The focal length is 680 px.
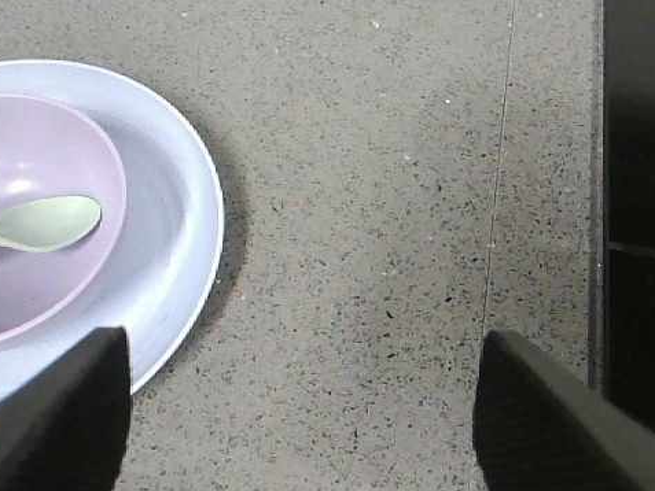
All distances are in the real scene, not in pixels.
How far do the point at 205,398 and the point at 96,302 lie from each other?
0.073 metres

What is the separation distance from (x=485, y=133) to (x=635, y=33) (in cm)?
13.9

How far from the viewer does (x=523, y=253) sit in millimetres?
367

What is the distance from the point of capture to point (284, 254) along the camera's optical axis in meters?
0.361

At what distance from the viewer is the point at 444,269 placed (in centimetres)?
36.0

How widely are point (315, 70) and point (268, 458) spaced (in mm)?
242

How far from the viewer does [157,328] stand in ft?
1.067

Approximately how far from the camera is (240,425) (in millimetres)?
315

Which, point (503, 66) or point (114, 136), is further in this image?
point (503, 66)

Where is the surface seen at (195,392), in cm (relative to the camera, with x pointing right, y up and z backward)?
(-6.2, -6.9, -32.2)

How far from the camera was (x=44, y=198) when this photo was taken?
0.366 metres

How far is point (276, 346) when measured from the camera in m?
0.335

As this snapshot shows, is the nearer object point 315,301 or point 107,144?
point 107,144

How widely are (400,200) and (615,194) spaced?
4.72 inches

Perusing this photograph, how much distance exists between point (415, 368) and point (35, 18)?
341 mm

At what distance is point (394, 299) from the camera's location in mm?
350

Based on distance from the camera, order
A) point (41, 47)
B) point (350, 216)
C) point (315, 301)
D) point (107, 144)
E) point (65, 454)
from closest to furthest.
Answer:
point (65, 454) < point (107, 144) < point (315, 301) < point (350, 216) < point (41, 47)

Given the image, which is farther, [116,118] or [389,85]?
[389,85]

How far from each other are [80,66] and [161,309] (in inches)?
6.25

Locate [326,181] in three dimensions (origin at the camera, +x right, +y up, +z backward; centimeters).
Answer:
(0.0, 3.7, -38.6)

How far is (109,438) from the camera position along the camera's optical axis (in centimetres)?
10.7

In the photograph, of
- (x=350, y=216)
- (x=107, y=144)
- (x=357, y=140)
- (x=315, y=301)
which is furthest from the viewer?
(x=357, y=140)

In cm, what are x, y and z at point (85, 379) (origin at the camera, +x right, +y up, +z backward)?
(-3.4, -1.9, -9.6)
